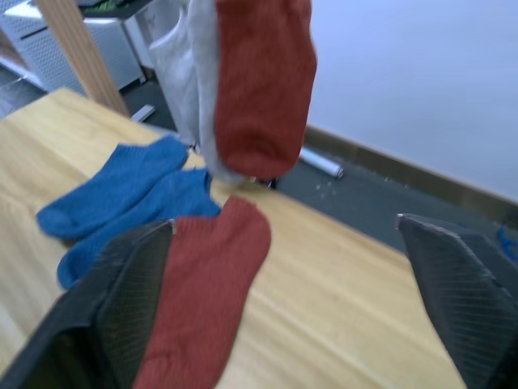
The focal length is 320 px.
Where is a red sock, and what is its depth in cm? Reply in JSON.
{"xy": [267, 56], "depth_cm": 24.7}
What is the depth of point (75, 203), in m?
0.35
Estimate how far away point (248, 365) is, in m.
0.23
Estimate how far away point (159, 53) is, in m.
0.28
